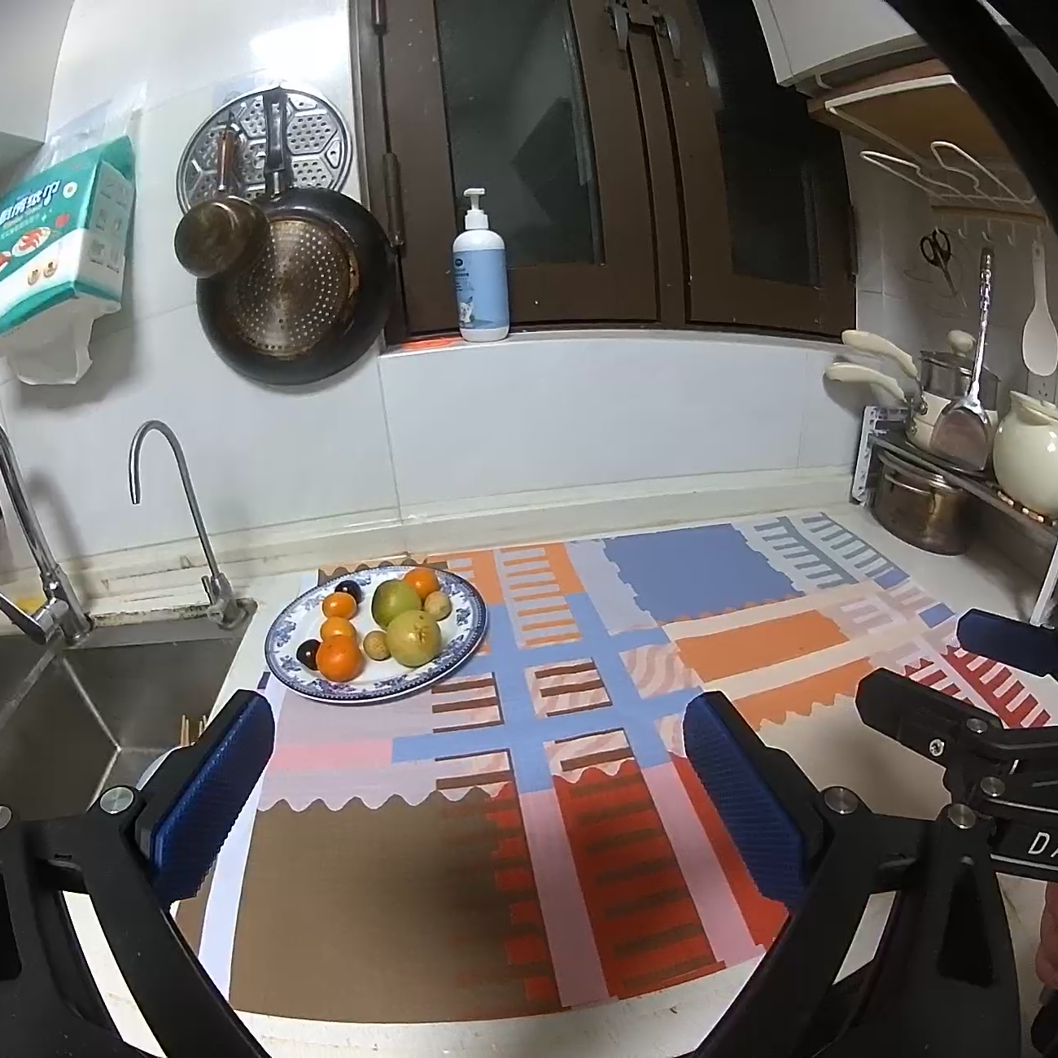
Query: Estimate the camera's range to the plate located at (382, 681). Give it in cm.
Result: 41.1 cm
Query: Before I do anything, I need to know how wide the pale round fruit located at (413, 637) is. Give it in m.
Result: 0.046 m
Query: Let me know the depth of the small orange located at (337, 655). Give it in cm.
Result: 41.1 cm
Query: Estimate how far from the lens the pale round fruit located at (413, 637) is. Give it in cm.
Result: 41.1 cm
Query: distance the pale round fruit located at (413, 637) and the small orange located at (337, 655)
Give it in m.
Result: 0.069 m
